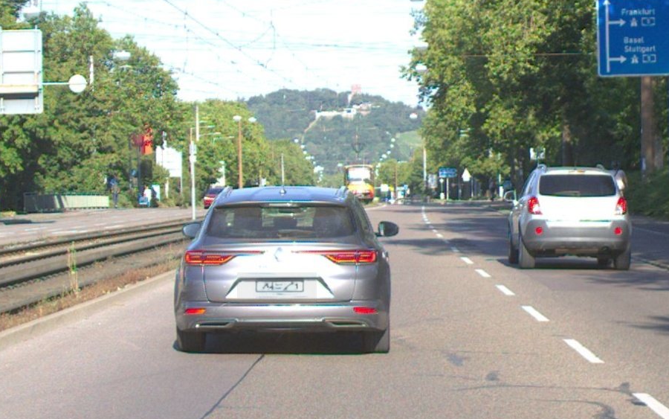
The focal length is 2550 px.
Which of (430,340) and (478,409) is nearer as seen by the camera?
(478,409)

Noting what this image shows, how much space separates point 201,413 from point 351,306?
400cm

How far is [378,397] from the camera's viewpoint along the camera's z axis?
59.2 feet

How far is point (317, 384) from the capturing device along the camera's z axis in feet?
62.8

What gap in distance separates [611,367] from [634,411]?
13.2ft

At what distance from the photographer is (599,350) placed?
23334 millimetres

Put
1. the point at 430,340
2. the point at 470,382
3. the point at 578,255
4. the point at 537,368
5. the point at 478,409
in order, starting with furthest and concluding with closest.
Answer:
1. the point at 578,255
2. the point at 430,340
3. the point at 537,368
4. the point at 470,382
5. the point at 478,409

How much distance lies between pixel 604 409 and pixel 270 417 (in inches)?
98.8

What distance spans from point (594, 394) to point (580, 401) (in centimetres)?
74

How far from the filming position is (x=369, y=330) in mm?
20531

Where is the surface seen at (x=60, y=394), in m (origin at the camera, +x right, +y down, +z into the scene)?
(-1.94, 1.30, 18.00)

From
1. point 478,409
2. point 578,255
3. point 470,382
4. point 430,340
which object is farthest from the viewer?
point 578,255

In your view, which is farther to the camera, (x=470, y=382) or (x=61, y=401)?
(x=470, y=382)

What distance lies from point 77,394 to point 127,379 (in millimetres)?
1508

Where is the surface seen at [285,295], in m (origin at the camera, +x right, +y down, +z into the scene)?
(-0.40, 0.69, 20.66)

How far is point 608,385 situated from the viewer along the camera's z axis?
19.5 metres

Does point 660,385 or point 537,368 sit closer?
point 660,385

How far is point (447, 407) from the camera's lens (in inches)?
686

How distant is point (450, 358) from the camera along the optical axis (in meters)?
22.0

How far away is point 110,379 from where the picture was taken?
1952cm

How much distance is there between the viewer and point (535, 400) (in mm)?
18126

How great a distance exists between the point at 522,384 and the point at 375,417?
313 centimetres

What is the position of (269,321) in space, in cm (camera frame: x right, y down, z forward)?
(-52, 89, 2043)
